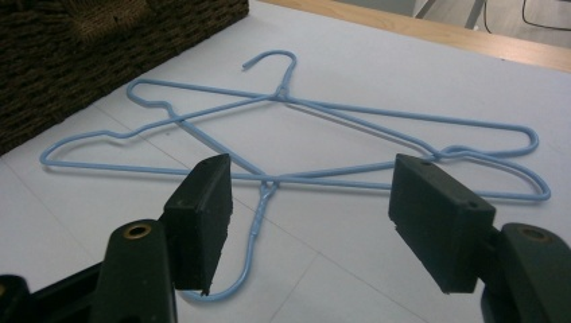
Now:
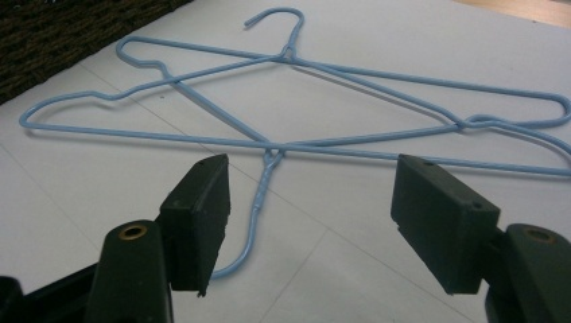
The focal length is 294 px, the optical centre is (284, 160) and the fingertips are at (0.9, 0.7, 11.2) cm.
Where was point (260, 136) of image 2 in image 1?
[257, 169]
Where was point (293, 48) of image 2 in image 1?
[286, 87]
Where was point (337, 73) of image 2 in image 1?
[325, 109]
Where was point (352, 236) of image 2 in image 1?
[340, 259]
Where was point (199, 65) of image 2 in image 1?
[202, 104]
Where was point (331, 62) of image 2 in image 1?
[321, 100]
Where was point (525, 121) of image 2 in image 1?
[495, 151]
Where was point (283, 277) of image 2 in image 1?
[277, 299]
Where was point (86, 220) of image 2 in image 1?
[97, 248]
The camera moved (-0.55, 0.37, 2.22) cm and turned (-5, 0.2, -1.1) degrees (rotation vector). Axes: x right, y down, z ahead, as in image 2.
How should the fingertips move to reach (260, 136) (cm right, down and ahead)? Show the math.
Match in image 1: (257, 169)
Lens distortion: small
Corrected for the turn = (257, 169) rotated by (5, -0.2, 1.1) degrees = (256, 143)
Disparity in y = 143 - 136 = 7 px, too small to triangulate
Estimated depth ~ 21.5 cm
Right of the camera = (x - centre x) * depth / focal length = (260 - 284) * 21.5 / 294 = -1.8 cm
Down from the camera = (y - centre y) * depth / focal length = (136 - 160) * 21.5 / 294 = -1.8 cm
Offset = (right, down, depth) - fingertips = (-1.8, -1.8, 21.5) - (0.9, 0.7, 11.2) = (-2.7, -2.5, 10.3) cm
Between the fingers? no
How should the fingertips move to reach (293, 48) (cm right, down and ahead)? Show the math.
Match in image 1: (286, 87)
Lens distortion: small, but the parallax is too slight for a reliable depth
Estimated depth ~ 27.4 cm
Right of the camera ~ 0.8 cm
Down from the camera ~ -10.6 cm
Offset = (right, down, depth) - fingertips = (0.8, -10.6, 27.4) - (0.9, 0.7, 11.2) = (-0.1, -11.3, 16.2) cm
Between the fingers? no
